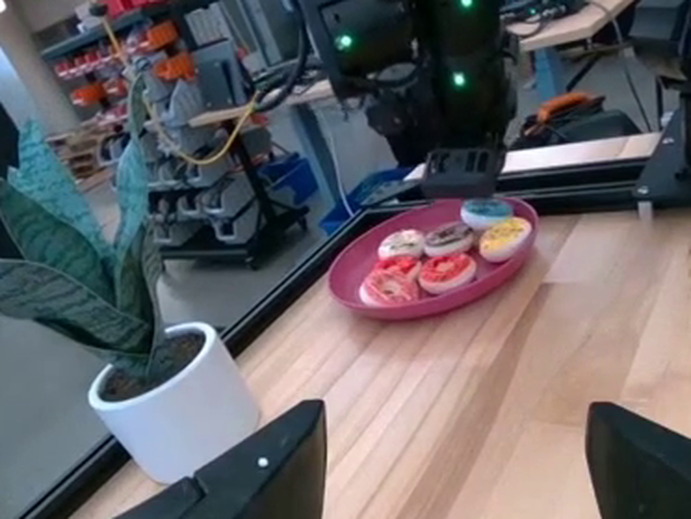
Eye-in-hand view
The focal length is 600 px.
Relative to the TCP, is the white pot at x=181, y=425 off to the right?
no

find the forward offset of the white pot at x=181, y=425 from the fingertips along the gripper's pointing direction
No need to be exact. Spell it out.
twenty-six centimetres

